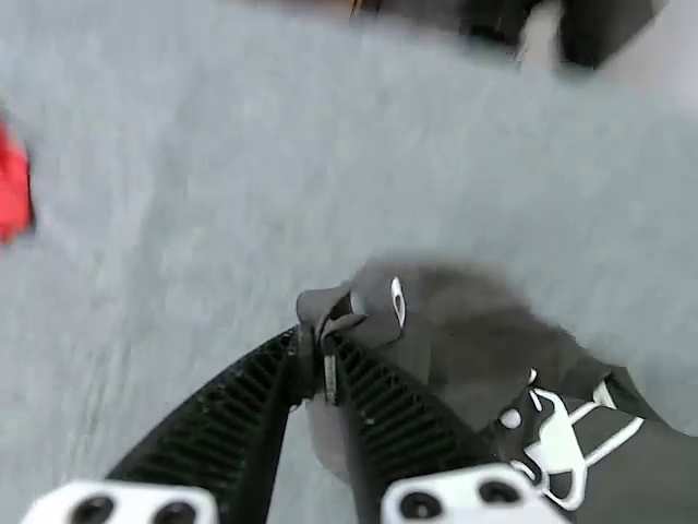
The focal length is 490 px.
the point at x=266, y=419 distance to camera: 3.8 inches
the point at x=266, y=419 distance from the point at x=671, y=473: 9.3 inches
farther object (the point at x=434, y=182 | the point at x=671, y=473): the point at x=434, y=182
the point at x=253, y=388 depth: 4.2 inches
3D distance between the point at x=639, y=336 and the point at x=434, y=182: 7.5 inches
